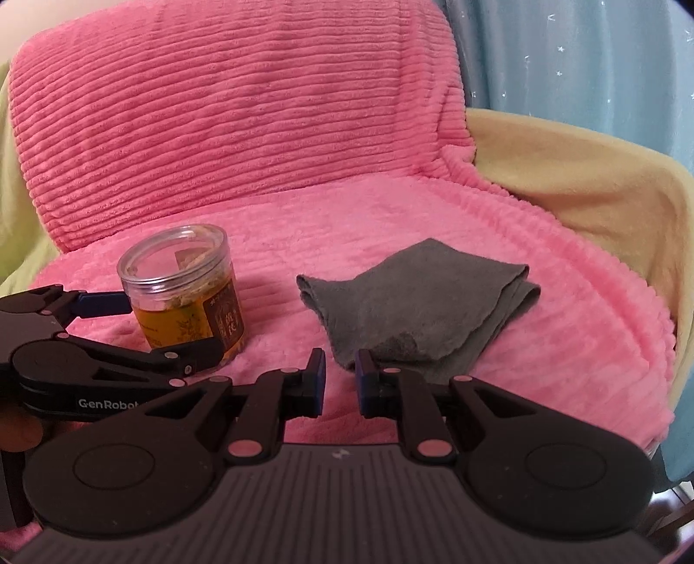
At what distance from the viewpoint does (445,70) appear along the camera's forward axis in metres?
0.486

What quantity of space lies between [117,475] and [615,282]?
0.344m

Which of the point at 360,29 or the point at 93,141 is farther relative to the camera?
the point at 360,29

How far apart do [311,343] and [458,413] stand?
0.167m

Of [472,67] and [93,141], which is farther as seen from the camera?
[472,67]

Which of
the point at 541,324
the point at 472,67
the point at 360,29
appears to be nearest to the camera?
the point at 541,324

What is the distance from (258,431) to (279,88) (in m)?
0.494

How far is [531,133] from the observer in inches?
16.28

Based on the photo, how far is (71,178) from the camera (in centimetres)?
35.6

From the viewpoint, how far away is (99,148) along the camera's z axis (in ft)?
1.163

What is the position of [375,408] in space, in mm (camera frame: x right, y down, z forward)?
(8, 38, 93)

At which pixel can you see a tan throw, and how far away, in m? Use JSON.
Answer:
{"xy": [586, 174], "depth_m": 0.343}

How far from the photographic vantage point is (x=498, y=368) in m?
0.196

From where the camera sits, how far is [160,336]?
0.621ft

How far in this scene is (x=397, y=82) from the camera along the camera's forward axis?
0.495m

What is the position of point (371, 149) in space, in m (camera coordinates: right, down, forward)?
(0.043, -0.224, 0.535)

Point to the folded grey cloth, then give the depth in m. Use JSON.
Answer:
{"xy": [417, 300], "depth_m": 0.238}

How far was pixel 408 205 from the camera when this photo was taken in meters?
0.451

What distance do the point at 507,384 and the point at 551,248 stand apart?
213 millimetres
